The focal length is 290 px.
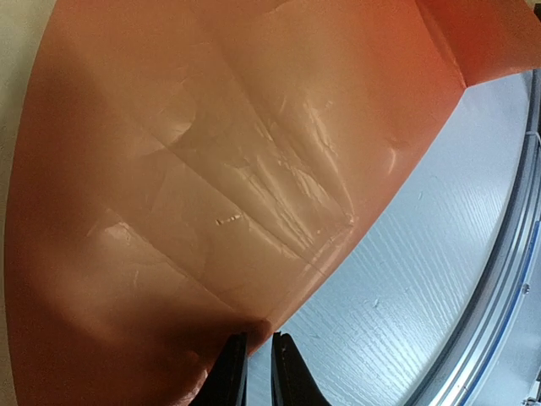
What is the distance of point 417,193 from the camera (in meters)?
0.14

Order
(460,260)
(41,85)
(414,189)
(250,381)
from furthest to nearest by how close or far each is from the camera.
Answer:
(460,260) → (414,189) → (250,381) → (41,85)

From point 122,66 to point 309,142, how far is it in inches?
2.84

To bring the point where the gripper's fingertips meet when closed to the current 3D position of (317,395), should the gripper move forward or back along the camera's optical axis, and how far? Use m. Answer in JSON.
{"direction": "back", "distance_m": 0.036}

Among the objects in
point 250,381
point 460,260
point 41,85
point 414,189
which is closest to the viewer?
point 41,85

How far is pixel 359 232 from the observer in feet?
0.40

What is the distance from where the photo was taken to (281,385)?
0.07 meters

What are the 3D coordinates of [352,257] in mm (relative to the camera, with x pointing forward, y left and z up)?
(120, -39, -26)

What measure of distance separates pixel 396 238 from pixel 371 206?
0.03 metres

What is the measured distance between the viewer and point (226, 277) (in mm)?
94

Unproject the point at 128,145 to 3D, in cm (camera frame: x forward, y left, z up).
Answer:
(8.1, 4.2, 1.6)

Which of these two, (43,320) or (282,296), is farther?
(282,296)

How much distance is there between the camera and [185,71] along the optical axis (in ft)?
0.29

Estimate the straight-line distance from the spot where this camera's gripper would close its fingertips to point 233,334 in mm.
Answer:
13

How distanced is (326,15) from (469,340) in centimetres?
22.8

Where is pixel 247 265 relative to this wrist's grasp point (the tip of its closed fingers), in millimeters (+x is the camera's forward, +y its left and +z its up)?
(3, 6, 29)

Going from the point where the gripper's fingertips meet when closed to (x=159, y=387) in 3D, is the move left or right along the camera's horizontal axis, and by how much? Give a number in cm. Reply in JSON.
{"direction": "left", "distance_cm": 3.8}

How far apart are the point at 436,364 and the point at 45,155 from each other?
0.796 ft

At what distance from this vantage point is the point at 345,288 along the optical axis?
0.12m

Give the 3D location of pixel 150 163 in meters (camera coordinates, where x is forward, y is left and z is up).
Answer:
(0.084, 0.035, 0.011)

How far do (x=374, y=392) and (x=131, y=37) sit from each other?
0.665 ft

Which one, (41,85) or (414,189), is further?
(414,189)

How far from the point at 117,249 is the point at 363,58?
0.427 ft

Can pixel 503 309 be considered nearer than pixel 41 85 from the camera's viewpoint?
No

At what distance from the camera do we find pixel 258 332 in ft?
0.33

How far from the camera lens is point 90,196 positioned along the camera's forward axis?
0.08 meters

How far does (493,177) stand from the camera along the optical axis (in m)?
0.19
